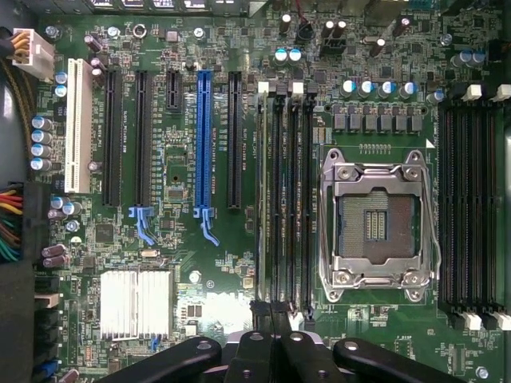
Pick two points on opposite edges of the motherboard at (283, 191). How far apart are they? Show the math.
Actual size ≈ 31.0 cm
Edges: (52, 191), (503, 191)
Size in the image = 503 − 52 = 451 px
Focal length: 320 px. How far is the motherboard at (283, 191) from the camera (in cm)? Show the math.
Distance from the camera = focal length × actual size / size in the image = 320 × 31.0 / 451 = 22.0 cm
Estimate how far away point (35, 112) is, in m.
0.21
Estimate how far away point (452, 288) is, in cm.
21.3
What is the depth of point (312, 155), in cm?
21.6
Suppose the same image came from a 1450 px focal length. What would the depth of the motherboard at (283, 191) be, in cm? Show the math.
Distance from the camera = focal length × actual size / size in the image = 1450 × 31.0 / 451 = 99.7 cm
